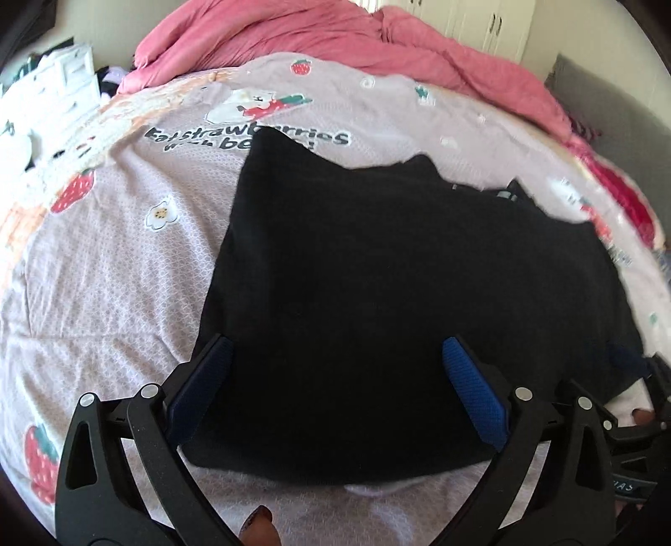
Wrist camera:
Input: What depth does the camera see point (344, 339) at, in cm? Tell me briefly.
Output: Measured from the camera, point (344, 339) is 11.9 cm away.
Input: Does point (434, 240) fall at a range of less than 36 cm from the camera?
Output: yes
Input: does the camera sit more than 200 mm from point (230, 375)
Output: no
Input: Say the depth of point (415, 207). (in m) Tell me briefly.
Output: The estimated depth of point (415, 207) from the camera is 0.188 m.
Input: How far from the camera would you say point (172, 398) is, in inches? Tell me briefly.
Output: The estimated depth of point (172, 398) from the camera is 2.4 in.
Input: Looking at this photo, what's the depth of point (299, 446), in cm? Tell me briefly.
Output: Point (299, 446) sits 8.6 cm from the camera.
